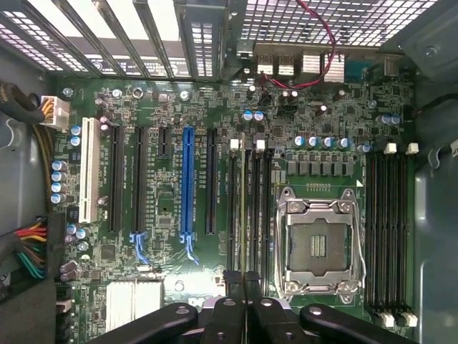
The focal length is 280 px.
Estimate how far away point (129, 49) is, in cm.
19.3
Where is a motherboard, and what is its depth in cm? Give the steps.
Pixel: (191, 182)
Opposite edges: (59, 211), (412, 209)
Apparent size = sqrt((412 - 59)^2 + (211 - 209)^2) = 353 px
True size: about 31.1 cm
Depth = focal length * true size / apparent size = 280 * 31.1 / 353 = 24.7 cm
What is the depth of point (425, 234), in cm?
24.5
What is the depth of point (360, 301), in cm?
25.0
